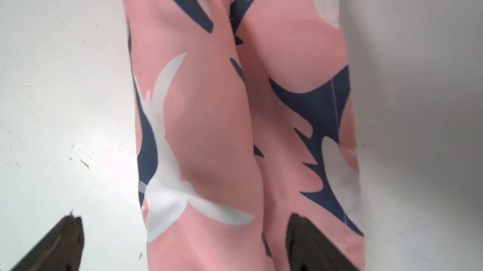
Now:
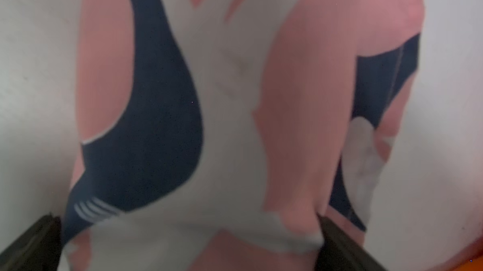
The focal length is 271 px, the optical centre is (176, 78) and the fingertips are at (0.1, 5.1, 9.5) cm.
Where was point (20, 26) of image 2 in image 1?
[124, 112]
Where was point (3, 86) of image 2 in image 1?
[122, 139]
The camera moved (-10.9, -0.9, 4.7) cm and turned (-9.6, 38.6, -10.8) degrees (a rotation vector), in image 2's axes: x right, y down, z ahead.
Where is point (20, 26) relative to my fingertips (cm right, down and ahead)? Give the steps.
Same point in image 1: (124, 112)
Lens distortion: small
Without the rotation = (124, 112) rotated by (9.6, -38.6, 10.8) degrees = (-143, 31)
Parallax in x = -143 - 20 = -163 px
Pixels from centre = -143 - 176 = -319 px
Depth = (focal length * move right - pixels from centre * move ahead) / parallax = (271 * (-10.9) - (-319) * 4.7) / (-163) = (-2953.9 - (-1499.3)) / (-163) = -1454.6 / (-163) = 8.9 cm
Right of the camera = (x - centre x) * depth / focal length = (20 - 176) * 8.9 / 271 = -5.1 cm
Down from the camera = (y - centre y) * depth / focal length = (26 - 78) * 8.9 / 271 = -1.7 cm
From the fingertips = (right, down, depth) - fingertips = (-5.1, -1.7, 8.9) - (0.1, 5.1, 9.5) = (-5.2, -6.8, -0.6) cm
Between the fingers? no
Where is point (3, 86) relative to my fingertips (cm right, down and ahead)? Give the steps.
Same point in image 1: (122, 139)
Lens distortion: small
Without the rotation = (122, 139) rotated by (9.6, -38.6, 10.8) degrees = (-153, 70)
Parallax in x = -153 - 3 = -156 px
Pixels from centre = -153 - 176 = -329 px
Depth = (focal length * move right - pixels from centre * move ahead) / parallax = (271 * (-10.9) - (-329) * 4.7) / (-156) = (-2953.9 - (-1546.3)) / (-156) = -1407.6 / (-156) = 9.0 cm
Right of the camera = (x - centre x) * depth / focal length = (3 - 176) * 9.0 / 271 = -5.7 cm
Down from the camera = (y - centre y) * depth / focal length = (86 - 78) * 9.0 / 271 = 0.3 cm
From the fingertips = (right, down, depth) - fingertips = (-5.7, 0.3, 9.0) - (0.1, 5.1, 9.5) = (-5.8, -4.8, -0.5) cm
Between the fingers? no
